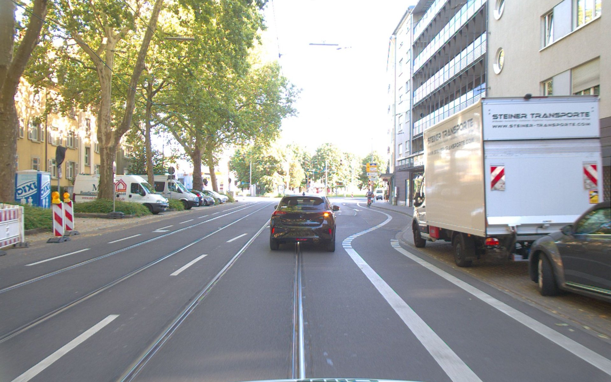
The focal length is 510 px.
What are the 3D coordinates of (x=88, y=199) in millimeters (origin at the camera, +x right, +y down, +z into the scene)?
(-13772, 676, 31897)

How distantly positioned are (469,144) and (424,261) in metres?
2.96

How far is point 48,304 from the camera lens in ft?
22.6

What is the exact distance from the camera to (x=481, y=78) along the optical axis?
115ft

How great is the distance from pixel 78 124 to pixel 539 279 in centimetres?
5226

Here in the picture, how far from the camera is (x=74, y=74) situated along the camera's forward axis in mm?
34883

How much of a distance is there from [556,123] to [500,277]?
2850mm

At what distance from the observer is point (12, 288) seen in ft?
26.4

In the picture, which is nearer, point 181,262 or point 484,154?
point 484,154

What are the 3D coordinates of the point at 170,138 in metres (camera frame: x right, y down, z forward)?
(-17.73, -5.91, 65.18)

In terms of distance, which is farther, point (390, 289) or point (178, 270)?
point (178, 270)

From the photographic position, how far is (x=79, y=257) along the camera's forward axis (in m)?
11.7

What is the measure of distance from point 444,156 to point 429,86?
31179mm

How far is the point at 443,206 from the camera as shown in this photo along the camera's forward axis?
473 inches

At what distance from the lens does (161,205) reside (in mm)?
32317

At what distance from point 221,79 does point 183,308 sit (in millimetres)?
36294

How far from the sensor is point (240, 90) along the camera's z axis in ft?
164

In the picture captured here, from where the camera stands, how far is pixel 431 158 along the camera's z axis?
12942mm

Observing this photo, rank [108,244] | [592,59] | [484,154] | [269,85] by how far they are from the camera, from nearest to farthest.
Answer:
[484,154], [108,244], [592,59], [269,85]

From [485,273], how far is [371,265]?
2296 millimetres

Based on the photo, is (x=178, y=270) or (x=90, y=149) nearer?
(x=178, y=270)

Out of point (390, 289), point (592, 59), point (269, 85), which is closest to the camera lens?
point (390, 289)

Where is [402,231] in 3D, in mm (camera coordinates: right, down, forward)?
(3847, 1720, 21457)
